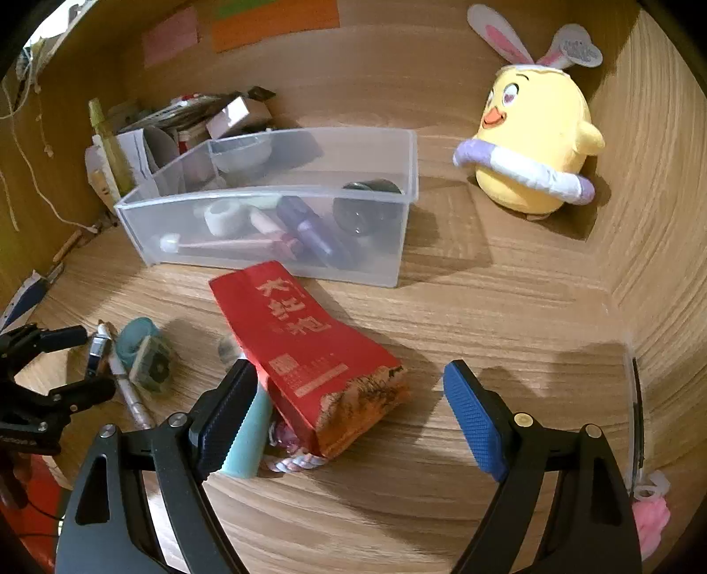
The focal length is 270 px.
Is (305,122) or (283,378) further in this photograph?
(305,122)

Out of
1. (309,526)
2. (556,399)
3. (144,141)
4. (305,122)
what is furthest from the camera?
(305,122)

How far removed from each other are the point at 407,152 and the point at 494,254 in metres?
0.14

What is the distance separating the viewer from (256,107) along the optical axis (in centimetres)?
31.1

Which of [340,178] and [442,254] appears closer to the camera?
[442,254]

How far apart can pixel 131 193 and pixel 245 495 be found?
26.7 cm

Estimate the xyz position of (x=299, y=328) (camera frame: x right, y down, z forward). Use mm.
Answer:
(-26, 19, 144)

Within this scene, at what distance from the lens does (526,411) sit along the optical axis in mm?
121

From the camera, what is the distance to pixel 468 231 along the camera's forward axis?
0.776 feet

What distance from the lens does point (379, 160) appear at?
0.27m

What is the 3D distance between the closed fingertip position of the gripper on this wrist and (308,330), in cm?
3.1

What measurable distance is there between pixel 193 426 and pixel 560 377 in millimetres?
194

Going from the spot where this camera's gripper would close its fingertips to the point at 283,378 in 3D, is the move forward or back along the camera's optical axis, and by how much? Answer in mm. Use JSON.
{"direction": "back", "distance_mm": 20}

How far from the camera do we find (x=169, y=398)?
0.14 metres

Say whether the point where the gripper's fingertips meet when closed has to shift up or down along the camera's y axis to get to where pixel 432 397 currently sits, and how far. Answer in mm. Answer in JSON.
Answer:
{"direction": "down", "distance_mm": 20}

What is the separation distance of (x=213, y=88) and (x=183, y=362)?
43.9 centimetres

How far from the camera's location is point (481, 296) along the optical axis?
0.18m

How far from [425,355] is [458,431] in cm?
5.0

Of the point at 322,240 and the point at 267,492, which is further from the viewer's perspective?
the point at 322,240

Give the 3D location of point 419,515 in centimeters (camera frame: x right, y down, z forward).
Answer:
(3.3, 10.3, 9.2)

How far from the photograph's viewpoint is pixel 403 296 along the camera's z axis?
0.19 metres

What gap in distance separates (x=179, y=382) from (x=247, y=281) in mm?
82

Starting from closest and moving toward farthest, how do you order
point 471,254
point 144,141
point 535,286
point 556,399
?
1. point 556,399
2. point 535,286
3. point 471,254
4. point 144,141

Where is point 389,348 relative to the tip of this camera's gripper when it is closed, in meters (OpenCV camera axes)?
(0.023, -0.003, 0.030)

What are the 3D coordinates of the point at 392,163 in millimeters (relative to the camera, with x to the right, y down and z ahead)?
(47, -140, 267)

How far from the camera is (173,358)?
5.96 inches

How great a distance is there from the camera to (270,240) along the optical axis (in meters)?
0.18
